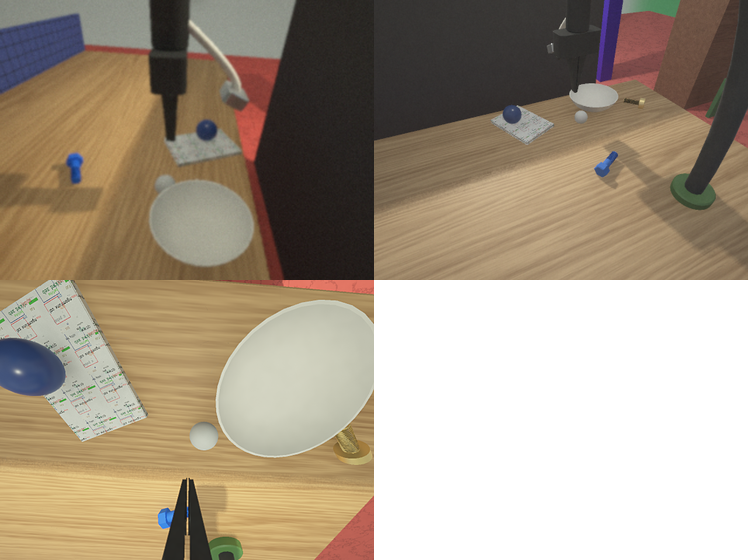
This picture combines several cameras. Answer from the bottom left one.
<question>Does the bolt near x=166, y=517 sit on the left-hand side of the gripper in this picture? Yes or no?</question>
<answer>Yes.</answer>
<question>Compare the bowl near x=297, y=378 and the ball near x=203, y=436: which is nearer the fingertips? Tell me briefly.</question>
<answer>The ball is nearer.</answer>
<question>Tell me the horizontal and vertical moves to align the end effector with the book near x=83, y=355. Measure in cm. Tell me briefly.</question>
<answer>Go 13.3 cm left and 9.9 cm up.</answer>
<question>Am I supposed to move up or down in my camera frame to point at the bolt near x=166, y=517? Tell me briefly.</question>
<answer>Camera frame says down.</answer>
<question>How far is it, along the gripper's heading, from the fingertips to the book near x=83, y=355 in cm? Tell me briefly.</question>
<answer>Roughly 10.8 cm ahead of the tips.</answer>
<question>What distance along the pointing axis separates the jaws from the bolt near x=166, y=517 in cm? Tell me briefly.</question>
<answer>8.9 cm from the fingertips.</answer>
